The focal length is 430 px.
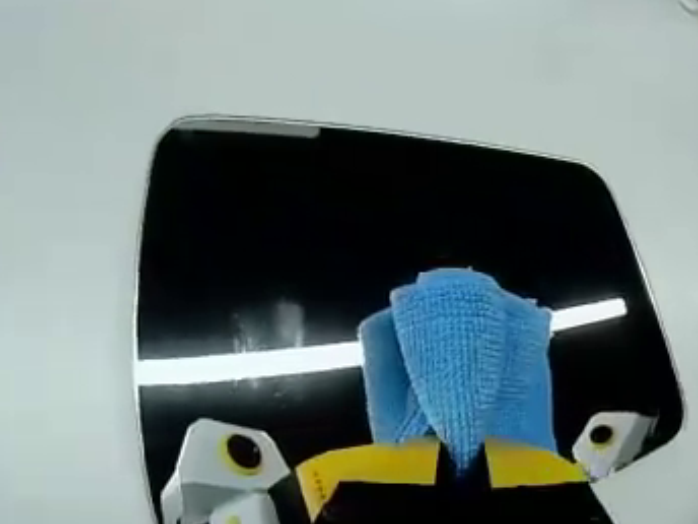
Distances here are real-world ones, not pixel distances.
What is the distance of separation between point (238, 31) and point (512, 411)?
21.1 cm

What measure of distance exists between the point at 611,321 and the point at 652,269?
0.214ft

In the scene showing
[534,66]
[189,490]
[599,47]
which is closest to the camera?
[189,490]

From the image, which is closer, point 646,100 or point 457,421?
point 457,421

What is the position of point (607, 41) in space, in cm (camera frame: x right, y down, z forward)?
(24.7, -22.9, 33.5)

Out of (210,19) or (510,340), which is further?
(210,19)

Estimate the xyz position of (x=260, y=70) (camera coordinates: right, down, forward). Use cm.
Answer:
(-4.5, -8.8, 18.6)

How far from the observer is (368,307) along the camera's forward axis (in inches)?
5.81

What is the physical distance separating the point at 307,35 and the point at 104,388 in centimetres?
18.7

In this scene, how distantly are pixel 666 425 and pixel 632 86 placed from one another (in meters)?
0.304

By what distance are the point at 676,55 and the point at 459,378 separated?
601 mm

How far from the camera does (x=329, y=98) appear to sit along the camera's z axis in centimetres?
18.9

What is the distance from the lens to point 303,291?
14.4cm

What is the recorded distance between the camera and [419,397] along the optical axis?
0.126 meters

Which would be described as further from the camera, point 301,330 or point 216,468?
point 301,330

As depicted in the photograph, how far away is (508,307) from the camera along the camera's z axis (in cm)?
14.3

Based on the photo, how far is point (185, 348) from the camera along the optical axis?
126mm

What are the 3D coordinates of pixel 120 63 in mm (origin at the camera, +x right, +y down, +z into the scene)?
(-114, -90, 168)

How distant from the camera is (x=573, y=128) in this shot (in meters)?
0.236

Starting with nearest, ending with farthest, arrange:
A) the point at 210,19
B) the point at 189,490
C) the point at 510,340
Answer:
the point at 189,490, the point at 510,340, the point at 210,19

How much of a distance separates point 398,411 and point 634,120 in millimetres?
298

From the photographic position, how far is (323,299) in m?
0.145

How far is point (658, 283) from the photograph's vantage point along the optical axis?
20.1 centimetres
